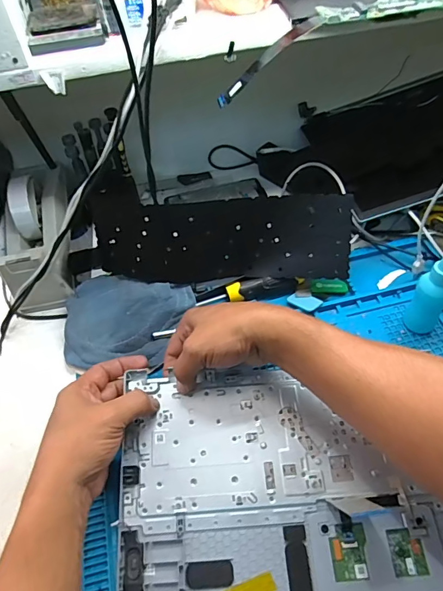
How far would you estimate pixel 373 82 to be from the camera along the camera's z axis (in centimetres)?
63.3

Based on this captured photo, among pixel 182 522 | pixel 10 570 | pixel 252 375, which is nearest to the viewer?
pixel 10 570

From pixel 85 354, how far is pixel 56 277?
10.7 cm

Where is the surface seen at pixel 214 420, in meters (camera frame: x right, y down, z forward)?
(-0.007, 0.124, 0.414)

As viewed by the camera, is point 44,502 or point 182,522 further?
point 182,522

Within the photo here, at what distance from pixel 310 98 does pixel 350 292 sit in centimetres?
33.5

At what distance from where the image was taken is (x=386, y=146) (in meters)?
0.614

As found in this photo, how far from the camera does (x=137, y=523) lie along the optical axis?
0.372m

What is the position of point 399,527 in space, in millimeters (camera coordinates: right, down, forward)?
(156, 204, 366)

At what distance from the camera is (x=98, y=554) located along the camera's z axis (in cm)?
37.4

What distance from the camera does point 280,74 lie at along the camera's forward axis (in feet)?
2.096

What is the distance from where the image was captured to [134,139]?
2.102ft

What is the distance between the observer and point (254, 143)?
68.5 cm

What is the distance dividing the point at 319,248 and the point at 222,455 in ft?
0.867

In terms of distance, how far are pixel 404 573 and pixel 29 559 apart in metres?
0.301

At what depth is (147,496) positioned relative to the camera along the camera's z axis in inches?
15.04

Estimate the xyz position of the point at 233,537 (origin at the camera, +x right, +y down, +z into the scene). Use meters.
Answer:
(0.010, 0.214, 0.367)

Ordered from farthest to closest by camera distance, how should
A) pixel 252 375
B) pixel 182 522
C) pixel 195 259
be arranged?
1. pixel 195 259
2. pixel 252 375
3. pixel 182 522

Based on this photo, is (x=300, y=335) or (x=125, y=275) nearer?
(x=300, y=335)

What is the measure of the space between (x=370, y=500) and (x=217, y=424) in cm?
15.5

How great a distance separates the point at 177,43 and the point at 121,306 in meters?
0.292

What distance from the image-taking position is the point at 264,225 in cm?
50.8

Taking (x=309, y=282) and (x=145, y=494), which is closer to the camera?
(x=145, y=494)
